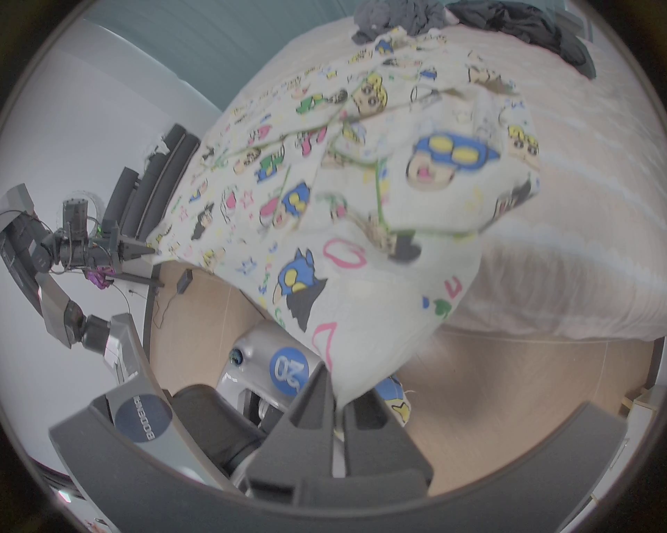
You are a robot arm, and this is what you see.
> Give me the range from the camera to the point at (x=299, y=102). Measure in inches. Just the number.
8.9
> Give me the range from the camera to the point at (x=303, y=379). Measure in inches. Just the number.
12.0
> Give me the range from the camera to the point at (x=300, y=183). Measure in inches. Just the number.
5.9
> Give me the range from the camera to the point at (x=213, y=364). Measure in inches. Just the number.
30.9
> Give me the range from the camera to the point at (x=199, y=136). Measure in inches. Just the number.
55.1
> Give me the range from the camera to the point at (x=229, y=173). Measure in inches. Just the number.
8.6
